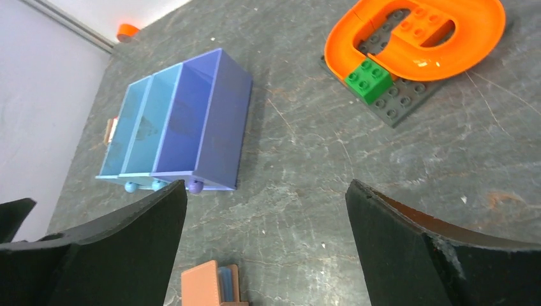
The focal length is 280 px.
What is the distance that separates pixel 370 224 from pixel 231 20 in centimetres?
47.1

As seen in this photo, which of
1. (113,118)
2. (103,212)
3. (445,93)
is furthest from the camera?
(113,118)

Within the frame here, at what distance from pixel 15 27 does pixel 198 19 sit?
0.506m

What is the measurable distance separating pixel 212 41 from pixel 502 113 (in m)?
0.439

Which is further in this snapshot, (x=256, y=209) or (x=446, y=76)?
(x=256, y=209)

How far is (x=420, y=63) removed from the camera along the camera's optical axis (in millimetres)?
240

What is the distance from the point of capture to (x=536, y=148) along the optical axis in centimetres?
19.8

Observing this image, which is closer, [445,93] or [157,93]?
[445,93]

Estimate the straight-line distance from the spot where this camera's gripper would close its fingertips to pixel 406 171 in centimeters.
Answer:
15.4

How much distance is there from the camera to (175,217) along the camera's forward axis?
0.128 m

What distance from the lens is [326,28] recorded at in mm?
351

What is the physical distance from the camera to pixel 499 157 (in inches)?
8.20

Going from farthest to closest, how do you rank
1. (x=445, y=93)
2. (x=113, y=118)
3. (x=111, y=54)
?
(x=111, y=54)
(x=113, y=118)
(x=445, y=93)

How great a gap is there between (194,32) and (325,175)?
1.419ft

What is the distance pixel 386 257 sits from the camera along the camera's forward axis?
9.8cm

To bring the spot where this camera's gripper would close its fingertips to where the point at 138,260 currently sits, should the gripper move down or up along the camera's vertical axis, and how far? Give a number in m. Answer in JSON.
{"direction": "down", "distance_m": 0.019}

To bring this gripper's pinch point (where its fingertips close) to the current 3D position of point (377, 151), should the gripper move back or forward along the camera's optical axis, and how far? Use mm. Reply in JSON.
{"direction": "forward", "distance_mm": 113}

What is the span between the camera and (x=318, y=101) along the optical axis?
12.64 inches

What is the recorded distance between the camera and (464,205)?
21.0 centimetres

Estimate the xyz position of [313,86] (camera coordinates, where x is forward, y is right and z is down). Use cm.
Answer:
(33.3, 5.4, -8.2)

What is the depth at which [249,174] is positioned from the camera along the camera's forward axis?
344mm

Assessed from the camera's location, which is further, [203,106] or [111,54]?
[111,54]

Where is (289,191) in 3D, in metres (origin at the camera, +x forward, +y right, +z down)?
(0.303, 0.023, 0.041)

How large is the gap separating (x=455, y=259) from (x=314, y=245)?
21.6cm

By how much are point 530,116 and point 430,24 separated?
108mm

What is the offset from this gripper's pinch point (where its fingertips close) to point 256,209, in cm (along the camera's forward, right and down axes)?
(17.1, -1.3, 4.8)

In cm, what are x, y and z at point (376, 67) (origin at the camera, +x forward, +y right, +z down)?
(25.9, 10.2, -8.2)
